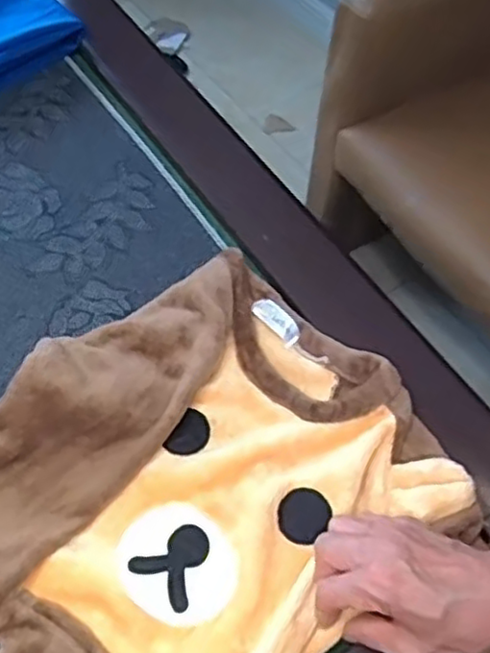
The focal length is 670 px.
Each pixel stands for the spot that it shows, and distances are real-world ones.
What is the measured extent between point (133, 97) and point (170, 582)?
0.47 metres

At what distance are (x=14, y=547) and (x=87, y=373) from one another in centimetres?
13.4

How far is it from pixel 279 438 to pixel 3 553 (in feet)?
0.71

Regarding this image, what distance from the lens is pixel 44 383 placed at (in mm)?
470

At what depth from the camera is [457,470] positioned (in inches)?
19.31

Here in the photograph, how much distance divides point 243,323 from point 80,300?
5.78 inches

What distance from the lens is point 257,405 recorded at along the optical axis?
53.4cm

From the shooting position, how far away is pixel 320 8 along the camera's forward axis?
1793mm

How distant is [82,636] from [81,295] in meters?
0.28

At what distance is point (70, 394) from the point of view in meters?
0.48

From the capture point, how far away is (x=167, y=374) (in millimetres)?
529

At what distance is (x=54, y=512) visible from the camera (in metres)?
0.47

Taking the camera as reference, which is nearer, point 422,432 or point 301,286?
point 422,432

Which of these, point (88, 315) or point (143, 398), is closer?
point (143, 398)

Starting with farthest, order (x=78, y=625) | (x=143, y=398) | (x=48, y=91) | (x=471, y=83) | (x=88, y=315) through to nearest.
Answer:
(x=471, y=83), (x=48, y=91), (x=88, y=315), (x=143, y=398), (x=78, y=625)

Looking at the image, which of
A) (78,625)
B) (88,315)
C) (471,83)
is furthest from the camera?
(471,83)

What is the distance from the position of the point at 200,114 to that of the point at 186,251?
0.538 ft

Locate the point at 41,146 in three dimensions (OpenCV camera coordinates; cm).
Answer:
(-20.2, -17.9, 65.6)

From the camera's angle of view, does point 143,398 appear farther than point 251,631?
Yes

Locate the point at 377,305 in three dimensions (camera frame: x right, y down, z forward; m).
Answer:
(0.117, -0.018, 0.611)

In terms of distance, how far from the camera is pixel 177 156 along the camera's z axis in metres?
0.66

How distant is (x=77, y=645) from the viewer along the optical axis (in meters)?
0.44

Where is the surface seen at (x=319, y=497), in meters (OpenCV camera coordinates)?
(0.054, 0.125, 0.490)
